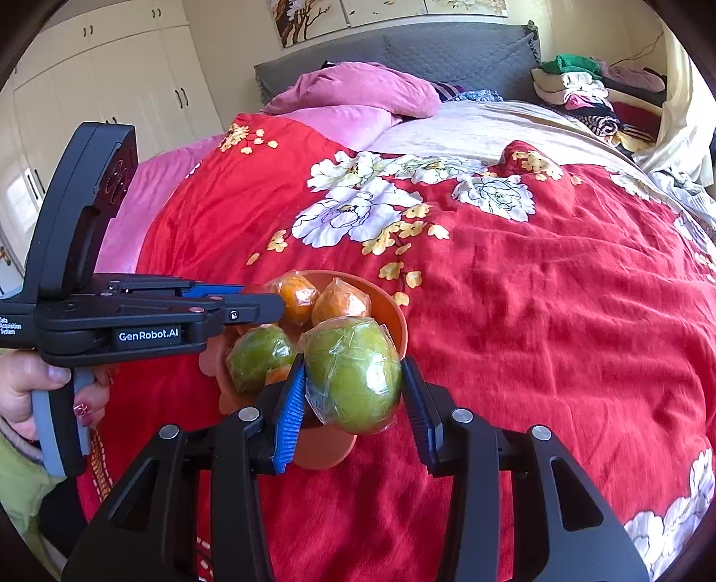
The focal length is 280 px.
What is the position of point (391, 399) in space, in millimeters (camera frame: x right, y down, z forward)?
(14, 41, 101)

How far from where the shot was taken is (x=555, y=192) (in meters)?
0.256

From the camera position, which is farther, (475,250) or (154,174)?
(154,174)

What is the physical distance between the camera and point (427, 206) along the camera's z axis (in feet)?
0.942

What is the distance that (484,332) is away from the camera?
6.54 inches

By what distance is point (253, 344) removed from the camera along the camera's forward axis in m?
0.175

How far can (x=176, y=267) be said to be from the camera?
33.0 centimetres

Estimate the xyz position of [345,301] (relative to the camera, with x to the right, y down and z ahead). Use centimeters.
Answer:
(-0.6, 0.5, 18.4)

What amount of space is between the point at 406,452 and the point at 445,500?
3.4cm

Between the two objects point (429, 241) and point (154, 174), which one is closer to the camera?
point (429, 241)

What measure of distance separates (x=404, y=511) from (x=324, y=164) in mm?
487

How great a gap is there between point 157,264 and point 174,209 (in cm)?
8.4

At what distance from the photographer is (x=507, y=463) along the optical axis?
6.1 centimetres

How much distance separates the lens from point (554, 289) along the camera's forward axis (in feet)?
0.558

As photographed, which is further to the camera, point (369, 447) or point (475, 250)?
point (475, 250)

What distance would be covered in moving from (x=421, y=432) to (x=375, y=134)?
0.739 meters

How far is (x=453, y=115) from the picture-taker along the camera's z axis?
32.72 inches

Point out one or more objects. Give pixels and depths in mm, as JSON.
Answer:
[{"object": "plastic-wrapped green fruit", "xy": [354, 374], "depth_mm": 97}]
